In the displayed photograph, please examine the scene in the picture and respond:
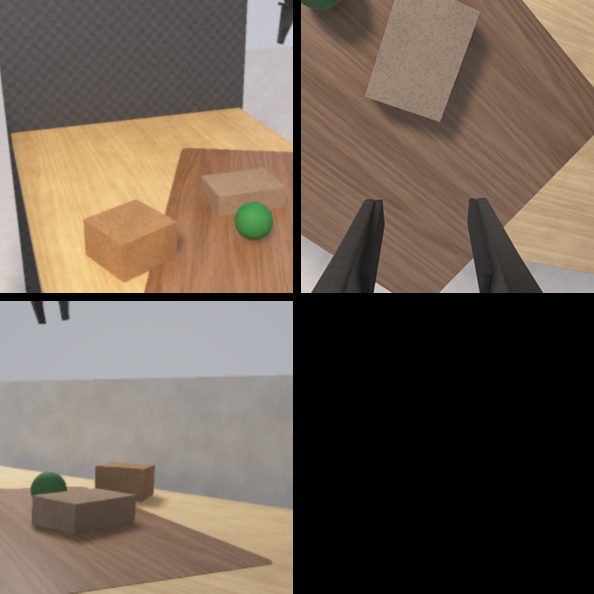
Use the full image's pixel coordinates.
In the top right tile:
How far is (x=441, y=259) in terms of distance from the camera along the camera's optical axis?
48.1 cm

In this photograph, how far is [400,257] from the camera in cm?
46.5

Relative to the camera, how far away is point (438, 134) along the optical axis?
42.5 centimetres

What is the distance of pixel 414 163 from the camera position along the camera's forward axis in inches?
16.92

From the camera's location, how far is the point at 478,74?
16.35 inches

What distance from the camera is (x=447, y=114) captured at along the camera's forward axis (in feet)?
1.381

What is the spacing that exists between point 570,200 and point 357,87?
1.241ft

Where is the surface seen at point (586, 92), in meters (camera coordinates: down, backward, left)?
(-0.080, -0.456, -0.207)

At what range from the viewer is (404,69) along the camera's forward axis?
1.148ft

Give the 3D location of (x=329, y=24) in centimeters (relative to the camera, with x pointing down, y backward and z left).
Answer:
(-14.9, -36.1, 14.5)

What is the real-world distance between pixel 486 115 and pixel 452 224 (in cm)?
17.7

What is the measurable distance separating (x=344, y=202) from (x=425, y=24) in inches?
10.39

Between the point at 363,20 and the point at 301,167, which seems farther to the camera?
the point at 301,167

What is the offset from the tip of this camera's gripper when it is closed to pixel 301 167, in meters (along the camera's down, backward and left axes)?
(0.004, -0.285, 0.190)

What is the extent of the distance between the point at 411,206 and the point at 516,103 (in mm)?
216

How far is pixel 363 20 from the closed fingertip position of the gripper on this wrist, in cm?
32.7

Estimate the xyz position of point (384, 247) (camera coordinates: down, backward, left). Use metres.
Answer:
(0.154, -0.455, 0.097)

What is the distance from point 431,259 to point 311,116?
283 millimetres

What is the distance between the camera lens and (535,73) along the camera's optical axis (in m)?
0.431

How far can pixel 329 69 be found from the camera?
0.374 m

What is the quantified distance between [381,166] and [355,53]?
0.156 metres
